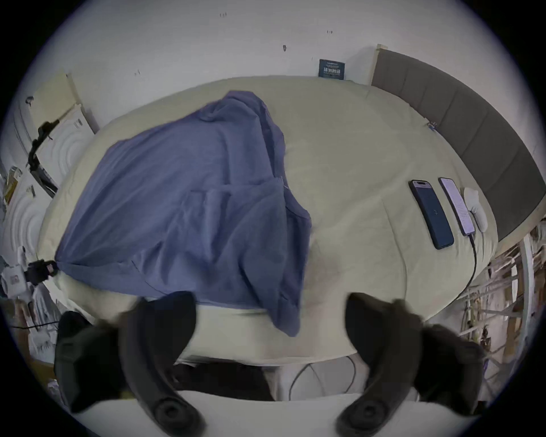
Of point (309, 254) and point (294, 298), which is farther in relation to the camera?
point (309, 254)

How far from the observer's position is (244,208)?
0.694 feet

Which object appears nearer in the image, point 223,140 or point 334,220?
point 334,220

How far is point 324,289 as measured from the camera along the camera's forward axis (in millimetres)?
170

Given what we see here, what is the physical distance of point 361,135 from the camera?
315 mm

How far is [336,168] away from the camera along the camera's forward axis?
0.261 meters

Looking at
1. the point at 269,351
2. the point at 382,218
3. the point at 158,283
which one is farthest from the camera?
the point at 382,218

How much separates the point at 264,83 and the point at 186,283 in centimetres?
82.2

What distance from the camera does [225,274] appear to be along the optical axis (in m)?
0.176

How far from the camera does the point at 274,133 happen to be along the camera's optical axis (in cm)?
29.2

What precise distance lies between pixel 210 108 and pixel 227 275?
41.1 centimetres

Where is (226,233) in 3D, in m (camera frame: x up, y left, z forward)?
(-0.019, 0.059, 0.201)

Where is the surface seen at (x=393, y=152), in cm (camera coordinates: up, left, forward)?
(15.5, -28.1, 29.0)

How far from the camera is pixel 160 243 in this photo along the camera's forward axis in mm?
198

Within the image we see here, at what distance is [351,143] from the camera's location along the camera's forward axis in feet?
0.977

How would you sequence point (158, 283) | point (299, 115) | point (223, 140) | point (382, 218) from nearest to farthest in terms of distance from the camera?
point (158, 283), point (382, 218), point (223, 140), point (299, 115)

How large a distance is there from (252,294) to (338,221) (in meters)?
0.146

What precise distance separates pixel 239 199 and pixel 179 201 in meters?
0.102

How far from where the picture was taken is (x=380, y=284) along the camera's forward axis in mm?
167

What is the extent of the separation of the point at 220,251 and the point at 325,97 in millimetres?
590

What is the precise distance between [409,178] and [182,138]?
1.717 feet

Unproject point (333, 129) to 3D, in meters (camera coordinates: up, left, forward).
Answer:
(0.209, -0.143, 0.324)

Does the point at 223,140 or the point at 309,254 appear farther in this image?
the point at 223,140
